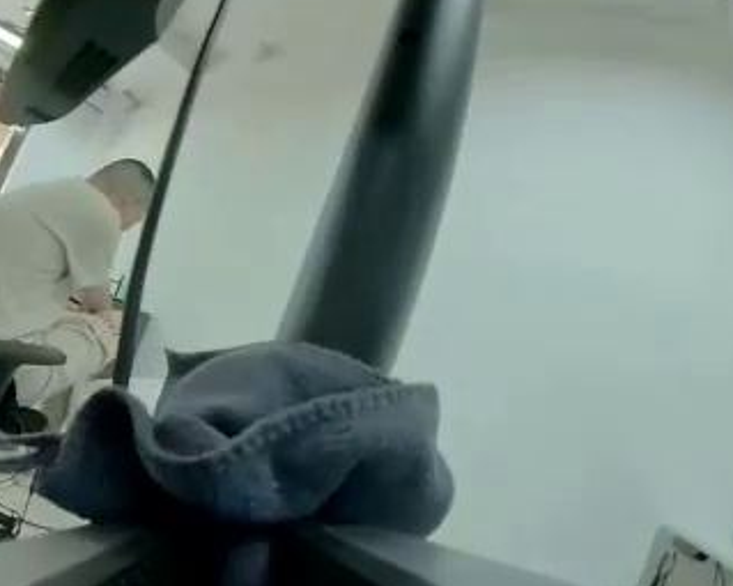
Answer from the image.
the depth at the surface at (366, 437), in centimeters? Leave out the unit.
8.5

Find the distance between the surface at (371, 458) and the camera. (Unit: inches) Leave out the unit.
3.4

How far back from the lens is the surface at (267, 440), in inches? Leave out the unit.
2.9

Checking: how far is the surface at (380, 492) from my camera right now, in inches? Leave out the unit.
3.6

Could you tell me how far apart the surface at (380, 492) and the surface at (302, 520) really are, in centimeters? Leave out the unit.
2.4

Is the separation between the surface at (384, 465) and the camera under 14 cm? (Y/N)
Y

